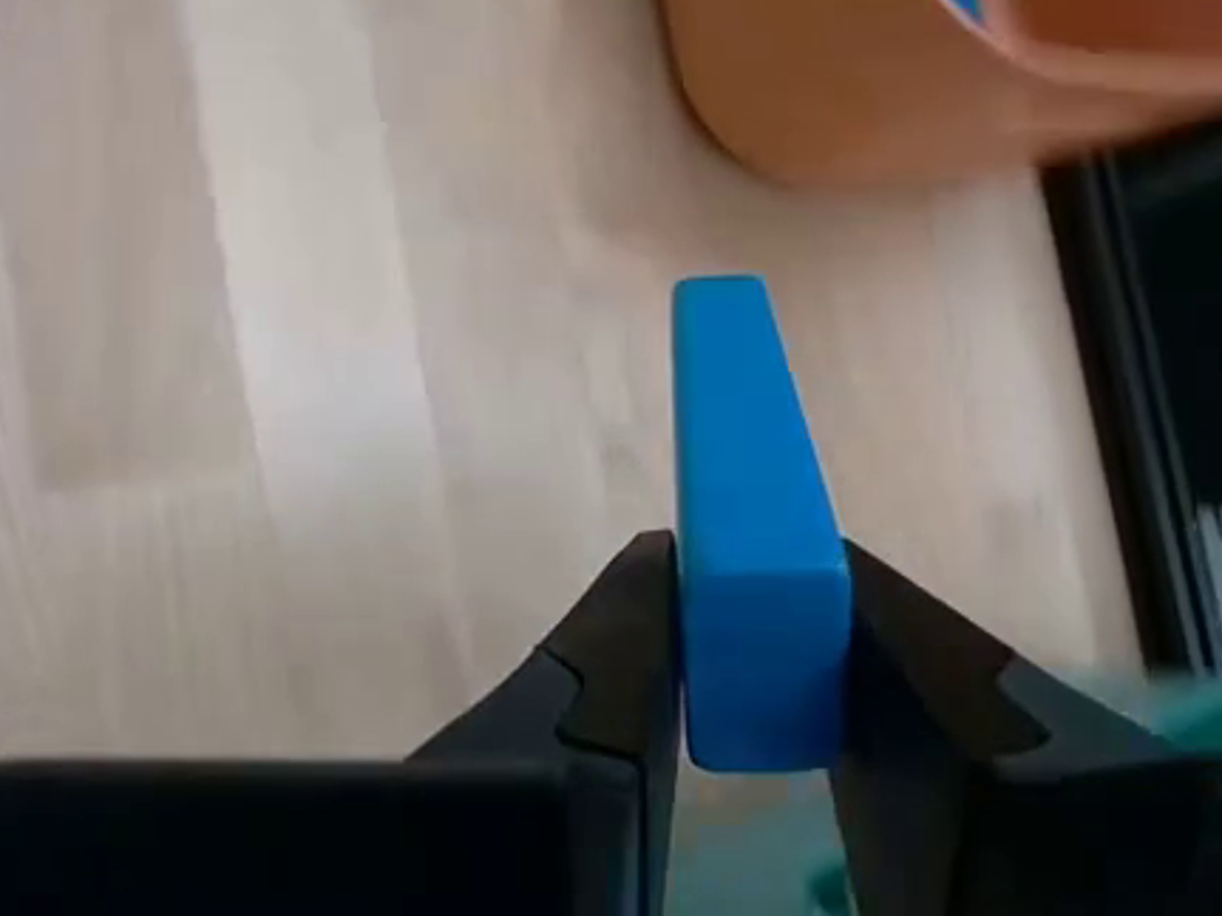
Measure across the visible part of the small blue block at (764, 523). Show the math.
Actual span ≈ 1.4 cm
Opposite edges: (677, 526), (833, 522)
Apparent span = √((833 - 677)² + (526 - 522)²) = 156 px
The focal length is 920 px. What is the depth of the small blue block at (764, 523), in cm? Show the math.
Distance = focal length · actual span / apparent span = 920 · 1.4 / 156 = 8.3 cm
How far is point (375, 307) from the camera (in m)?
0.25
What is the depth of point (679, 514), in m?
0.09
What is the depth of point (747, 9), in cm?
24.6
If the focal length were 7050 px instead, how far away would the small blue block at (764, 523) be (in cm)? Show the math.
Distance = focal length · actual span / apparent span = 7050 · 1.4 / 156 = 63.3 cm
